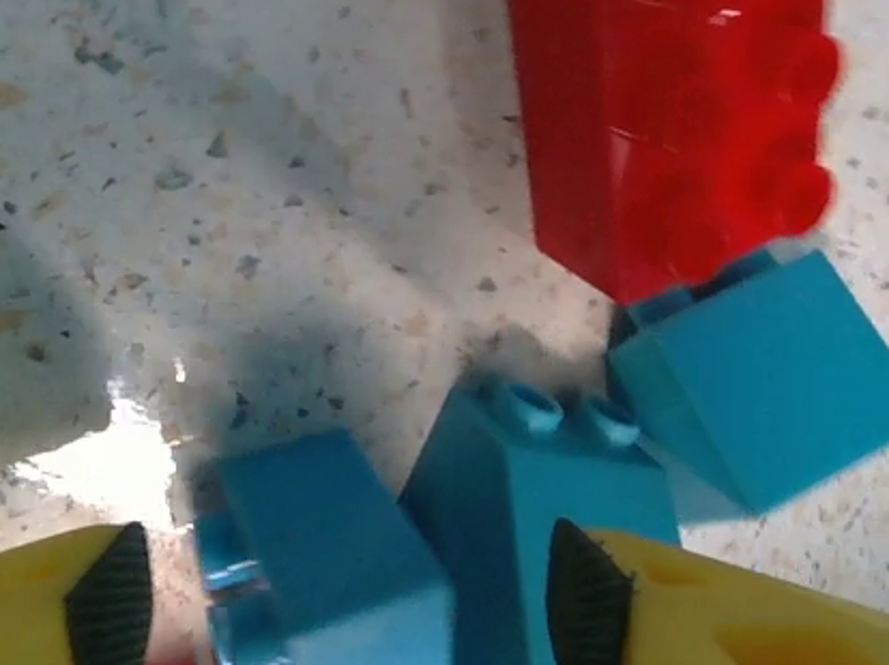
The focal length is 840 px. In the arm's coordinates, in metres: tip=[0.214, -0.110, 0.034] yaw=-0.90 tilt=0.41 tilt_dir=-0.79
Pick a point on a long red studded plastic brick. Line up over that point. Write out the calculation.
Long red studded plastic brick: at (662, 7)
Spot straight below the gripper: (350, 569)
Error right in the image ≈ 0.039 m
Error up in the image ≈ 0.057 m
Image right, in the arm's axes = (cos(yaw), sin(yaw)) = (cos(-0.90), sin(-0.90)) = (0.622, -0.783)
Image up, in the arm's axes = (-sin(yaw), cos(yaw)) = (0.783, 0.622)
Move = error right × image right + error up × image up = 0.039 × (0.622, -0.783) + 0.057 × (0.783, 0.622) = (0.069, 0.005) m
Goal = tip + move = (0.214, -0.110) + (0.069, 0.005) = (0.283, -0.105) m
Length of the move = √(0.069² + 0.005²) = 0.069 m
Lined up before moving (within 0.02 m)? 0.069 ≥ 0.02, so no
